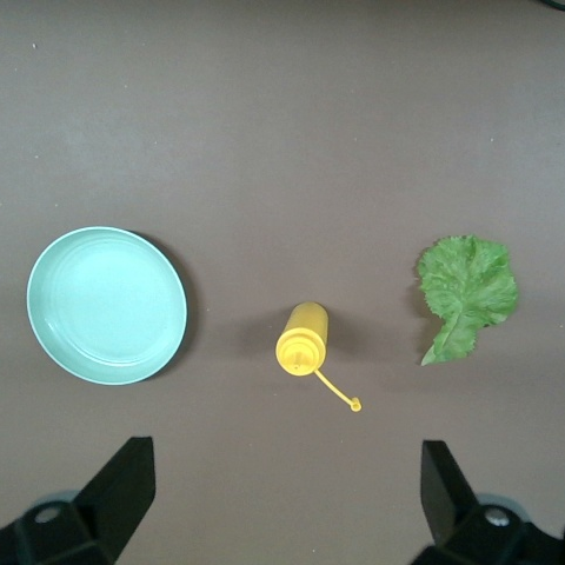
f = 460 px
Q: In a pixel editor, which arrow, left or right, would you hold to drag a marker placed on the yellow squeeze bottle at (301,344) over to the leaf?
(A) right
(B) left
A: (A) right
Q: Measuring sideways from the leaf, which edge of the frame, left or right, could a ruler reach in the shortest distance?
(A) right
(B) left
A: (A) right
